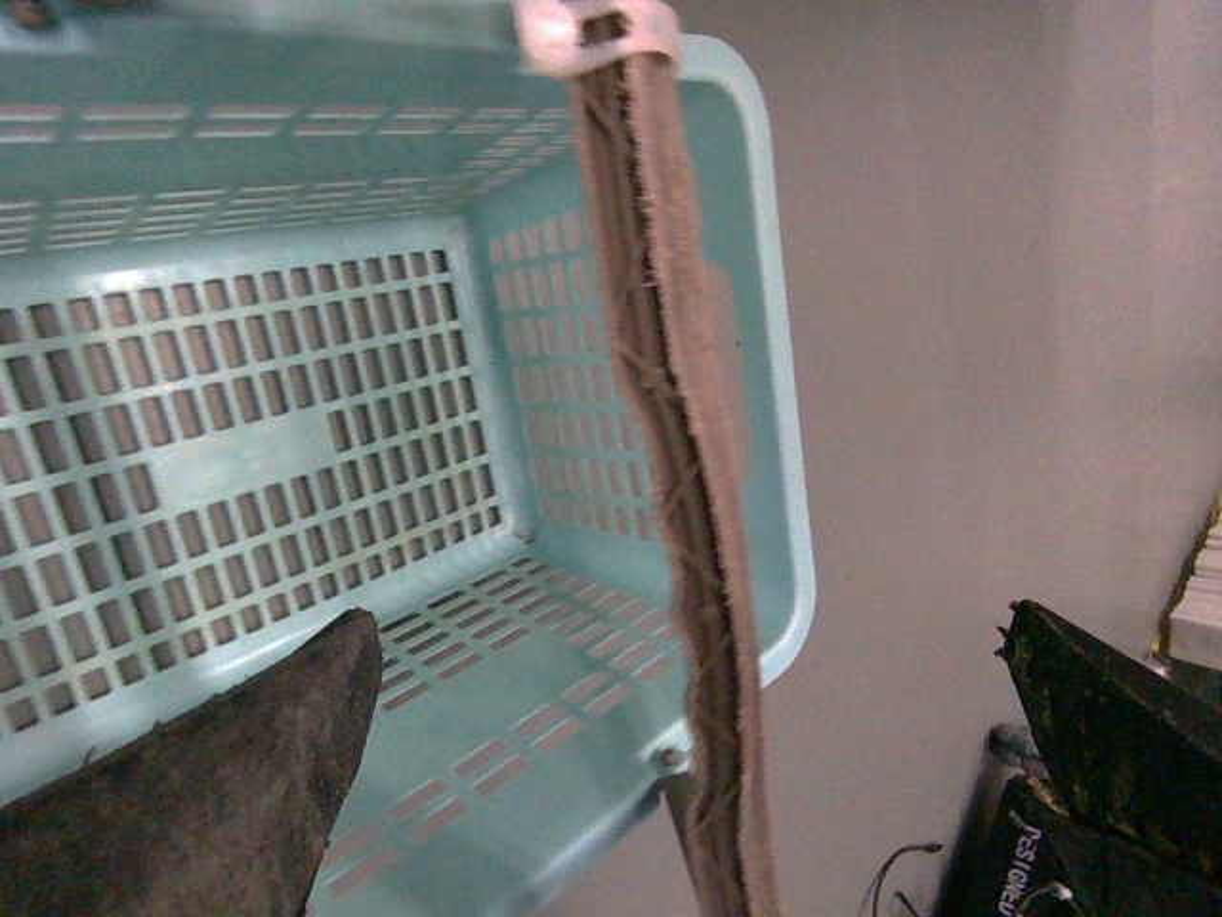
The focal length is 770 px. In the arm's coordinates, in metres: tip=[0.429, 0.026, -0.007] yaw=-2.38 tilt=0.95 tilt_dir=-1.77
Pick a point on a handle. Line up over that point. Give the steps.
Handle: at (669, 438)
Spot straight below the gripper: (31, 484)
Error right in the image ≈ 0.019 m
Error up in the image ≈ 0.025 m
Image right, in the arm's axes = (cos(yaw), sin(yaw)) = (cos(-2.38), sin(-2.38)) = (-0.724, -0.690)
Image up, in the arm's axes = (-sin(yaw), cos(yaw)) = (0.690, -0.724)
Move = error right × image right + error up × image up = 0.019 × (-0.724, -0.690) + 0.025 × (0.690, -0.724) = (0.003, -0.031) m
Target = tip + move = (0.429, 0.026) + (0.003, -0.031) = (0.432, -0.005) m
Length of the move = √(0.003² + (-0.031)²) = 0.031 m
Lined up before the move (within 0.02 m)? 0.031 ≥ 0.02, so no
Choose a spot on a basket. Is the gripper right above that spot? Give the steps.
Basket: at (251, 457)
Spot straight below the gripper: (31, 484)
Error right in the image ≈ 0.087 m
Error up in the image ≈ 0.011 m
Image right, in the arm's axes = (cos(yaw), sin(yaw)) = (cos(-2.38), sin(-2.38)) = (-0.724, -0.690)
Image up, in the arm's axes = (-sin(yaw), cos(yaw)) = (0.690, -0.724)
Move = error right × image right + error up × image up = 0.087 × (-0.724, -0.690) + 0.011 × (0.690, -0.724) = (-0.055, -0.068) m
Target = tip + move = (0.429, 0.026) + (-0.055, -0.068) = (0.374, -0.042) m
Length of the move = √((-0.055)² + (-0.068)²) = 0.087 m
Lined up (within 0.02 m)? 0.087 ≥ 0.02, so no
